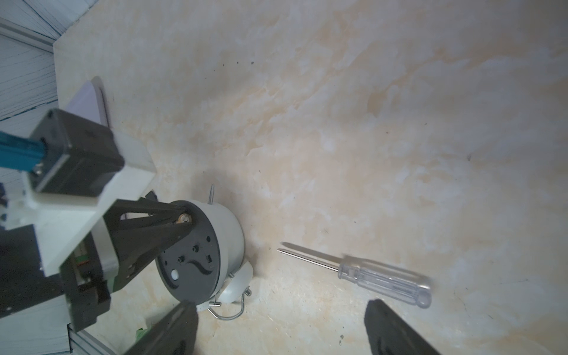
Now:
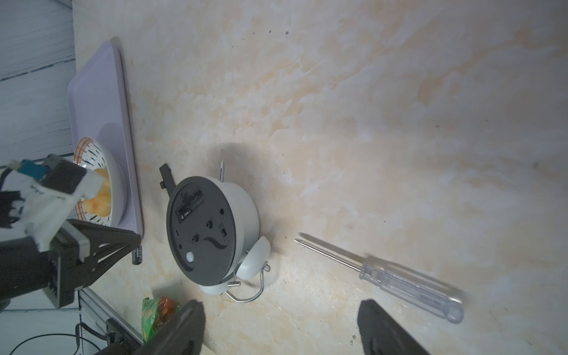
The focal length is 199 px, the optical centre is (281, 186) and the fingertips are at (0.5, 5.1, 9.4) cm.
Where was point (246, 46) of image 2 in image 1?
[218, 77]
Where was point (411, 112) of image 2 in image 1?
[364, 122]
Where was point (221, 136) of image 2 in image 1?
[202, 160]
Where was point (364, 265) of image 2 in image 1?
[341, 265]
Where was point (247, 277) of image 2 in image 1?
[231, 300]
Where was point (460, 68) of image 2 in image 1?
[398, 81]
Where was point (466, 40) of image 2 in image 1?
[400, 59]
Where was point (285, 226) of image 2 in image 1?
[267, 238]
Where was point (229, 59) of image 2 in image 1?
[203, 89]
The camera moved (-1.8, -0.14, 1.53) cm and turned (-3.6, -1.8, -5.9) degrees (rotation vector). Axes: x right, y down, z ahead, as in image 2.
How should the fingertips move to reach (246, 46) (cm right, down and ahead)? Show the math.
Match in image 1: (218, 77)
Lens distortion: small, but non-square pixels can throw off triangulation
Depth ≈ 24.1 cm
Right of the camera ≈ -4.2 cm
Down from the camera ≈ -15.8 cm
Offset = (right, down, depth) - fingertips = (-4.2, -15.8, 24.1) - (0.5, 5.1, 9.4) = (-4.7, -20.9, 14.7) cm
Is that point where the fingertips would close? no
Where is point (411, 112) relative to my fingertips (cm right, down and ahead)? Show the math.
Match in image 1: (364, 122)
Lens distortion: small
Without the rotation = (364, 122) rotated by (3.6, 1.8, 5.9) degrees = (380, 116)
Parallax in x = 380 - 411 = -31 px
Pixels from centre = 380 - 281 = 99 px
Depth = (focal length × move right - pixels from centre × move ahead) / parallax = (199 × (-1.8) - 99 × 1.53) / (-31) = (-358.2 - 151.47) / (-31) = -509.67 / (-31) = 16.4 cm
Right of the camera ≈ 10.7 cm
Down from the camera ≈ -5.6 cm
Offset = (right, down, depth) - fingertips = (10.7, -5.6, 16.4) - (0.5, 5.1, 9.4) = (10.2, -10.7, 7.0) cm
Is that point where the fingertips would close? no
